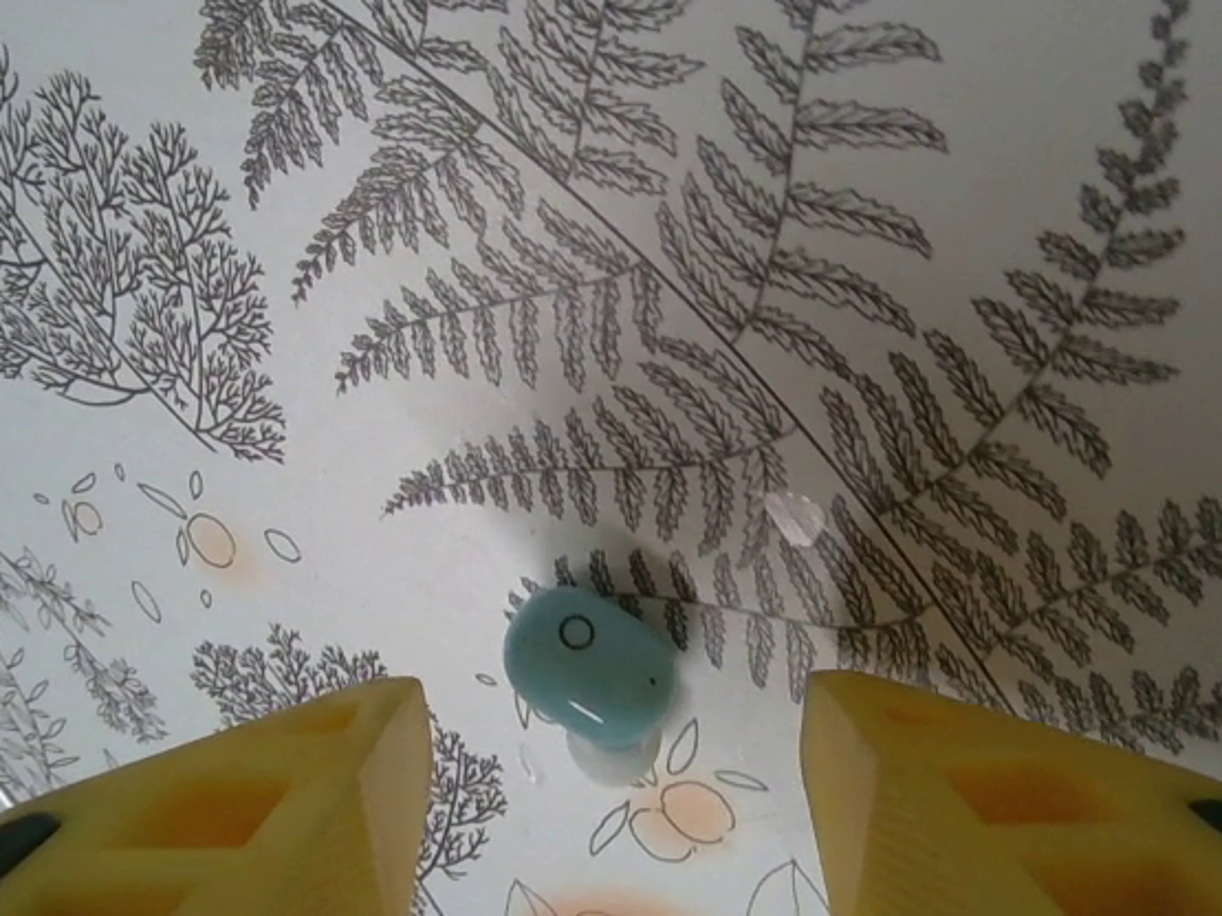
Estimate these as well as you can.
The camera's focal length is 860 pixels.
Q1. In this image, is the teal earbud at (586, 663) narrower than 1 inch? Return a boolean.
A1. true

